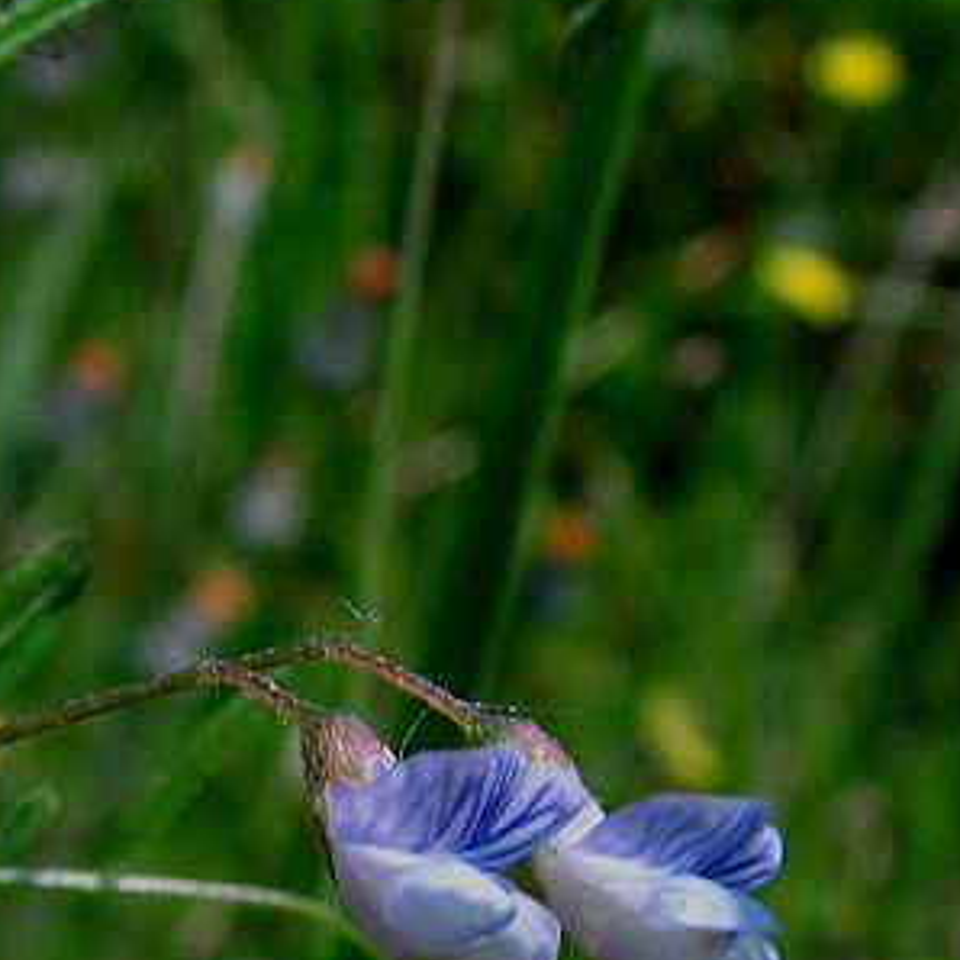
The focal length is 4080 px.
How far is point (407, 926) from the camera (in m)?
0.09
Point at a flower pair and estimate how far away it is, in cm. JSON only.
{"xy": [575, 848], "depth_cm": 8.9}
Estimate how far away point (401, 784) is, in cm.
8.8
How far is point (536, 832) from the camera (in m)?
0.09
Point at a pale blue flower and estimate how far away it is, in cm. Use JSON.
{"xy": [446, 852], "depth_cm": 8.7}
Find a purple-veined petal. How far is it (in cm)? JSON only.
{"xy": [459, 806], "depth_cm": 8.8}
